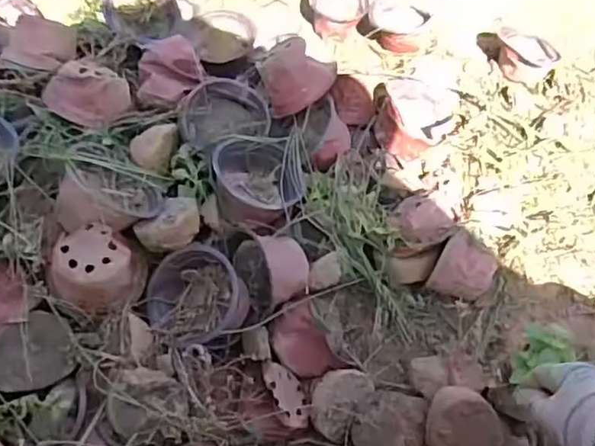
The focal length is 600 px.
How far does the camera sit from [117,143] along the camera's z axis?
0.72 meters

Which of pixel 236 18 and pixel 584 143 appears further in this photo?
pixel 236 18

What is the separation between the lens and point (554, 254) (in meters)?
0.77

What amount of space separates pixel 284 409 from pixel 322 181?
0.880 feet

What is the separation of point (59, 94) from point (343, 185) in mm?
362

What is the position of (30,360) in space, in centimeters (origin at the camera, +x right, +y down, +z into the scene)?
(-25.4, 13.2, 58.9)

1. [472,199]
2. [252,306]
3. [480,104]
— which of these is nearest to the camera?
[252,306]

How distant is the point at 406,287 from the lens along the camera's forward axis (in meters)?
0.72

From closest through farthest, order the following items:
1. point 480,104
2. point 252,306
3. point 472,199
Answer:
point 252,306 → point 472,199 → point 480,104

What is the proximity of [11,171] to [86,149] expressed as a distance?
0.08m

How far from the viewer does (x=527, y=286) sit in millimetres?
745

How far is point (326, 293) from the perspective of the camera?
0.70m

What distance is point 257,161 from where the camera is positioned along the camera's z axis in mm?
741

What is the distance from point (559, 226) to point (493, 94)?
242 millimetres

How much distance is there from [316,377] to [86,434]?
0.24 meters

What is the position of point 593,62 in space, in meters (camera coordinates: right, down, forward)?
(0.481, -0.261, 0.964)

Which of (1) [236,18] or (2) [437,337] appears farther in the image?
(1) [236,18]

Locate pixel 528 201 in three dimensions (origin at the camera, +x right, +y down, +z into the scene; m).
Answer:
(0.311, -0.029, 0.801)

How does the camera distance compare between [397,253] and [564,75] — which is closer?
[397,253]

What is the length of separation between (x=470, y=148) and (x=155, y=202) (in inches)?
17.65

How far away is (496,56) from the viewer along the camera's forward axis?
0.96 metres

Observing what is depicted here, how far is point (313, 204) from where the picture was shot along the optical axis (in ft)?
2.37

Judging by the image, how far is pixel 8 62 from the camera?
76.9cm
